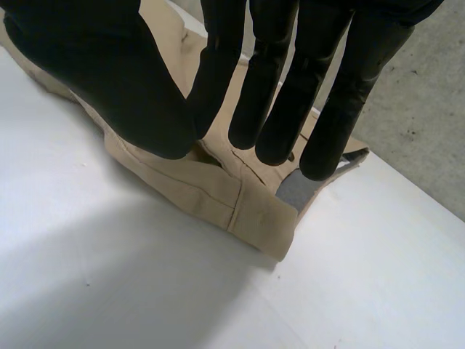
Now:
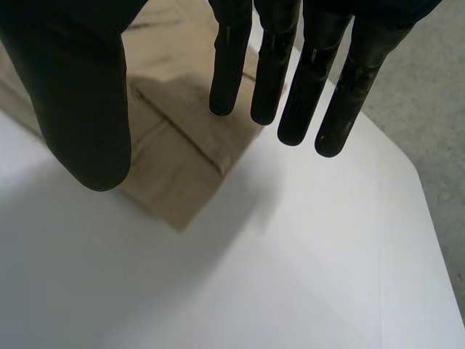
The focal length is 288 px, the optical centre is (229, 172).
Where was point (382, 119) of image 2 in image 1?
out of view
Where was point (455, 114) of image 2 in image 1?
out of view
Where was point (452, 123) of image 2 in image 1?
out of view
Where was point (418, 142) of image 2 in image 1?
out of view
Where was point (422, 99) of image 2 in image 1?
out of view
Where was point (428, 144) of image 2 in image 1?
out of view
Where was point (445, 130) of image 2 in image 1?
out of view
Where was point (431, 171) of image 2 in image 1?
out of view
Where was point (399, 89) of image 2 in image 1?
out of view
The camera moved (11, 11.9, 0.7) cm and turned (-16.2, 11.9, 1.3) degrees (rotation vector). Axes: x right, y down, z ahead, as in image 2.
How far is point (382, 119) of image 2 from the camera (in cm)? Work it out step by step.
Same point in image 1: out of view, so can't triangulate
Depth: about 61.5 cm
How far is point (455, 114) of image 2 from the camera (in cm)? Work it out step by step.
Same point in image 1: out of view, so can't triangulate
Depth: about 55.9 cm
